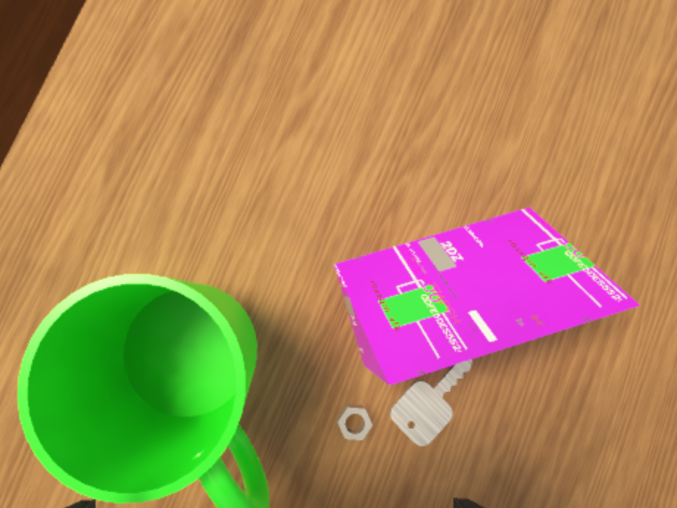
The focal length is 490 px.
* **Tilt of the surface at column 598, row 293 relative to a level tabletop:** 46 deg
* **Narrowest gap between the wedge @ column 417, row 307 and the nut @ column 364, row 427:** 21 millimetres
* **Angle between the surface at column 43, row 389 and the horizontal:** 90 deg
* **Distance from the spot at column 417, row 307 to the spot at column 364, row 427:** 71 millimetres
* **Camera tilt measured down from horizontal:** 81 deg
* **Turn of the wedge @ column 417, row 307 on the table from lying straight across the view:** 17 deg
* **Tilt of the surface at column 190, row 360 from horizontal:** 0 deg
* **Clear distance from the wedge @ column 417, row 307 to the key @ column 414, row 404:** 11 millimetres
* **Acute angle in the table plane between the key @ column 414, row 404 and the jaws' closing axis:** 45 deg
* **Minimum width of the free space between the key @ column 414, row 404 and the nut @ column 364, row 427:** 12 millimetres
